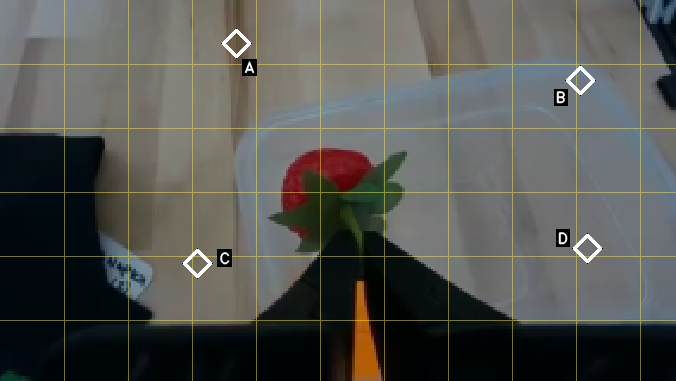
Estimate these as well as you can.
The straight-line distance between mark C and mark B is thirty centimetres.
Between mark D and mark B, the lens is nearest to mark D.
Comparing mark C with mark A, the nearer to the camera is mark C.
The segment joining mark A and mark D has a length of twenty-seven centimetres.
